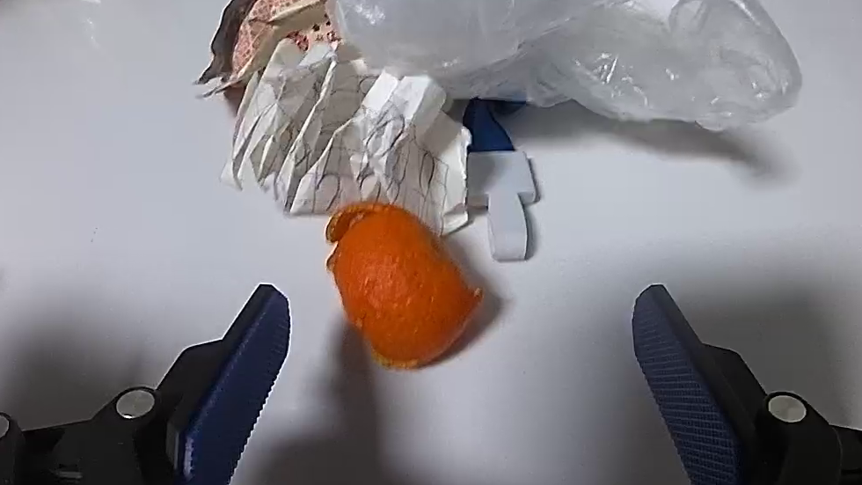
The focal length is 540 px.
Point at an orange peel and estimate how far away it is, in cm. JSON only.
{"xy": [404, 289], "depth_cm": 11.9}
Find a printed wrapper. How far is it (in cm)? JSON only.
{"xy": [272, 3], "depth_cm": 18.5}
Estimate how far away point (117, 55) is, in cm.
24.9
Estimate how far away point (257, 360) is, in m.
0.10
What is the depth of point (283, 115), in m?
0.14
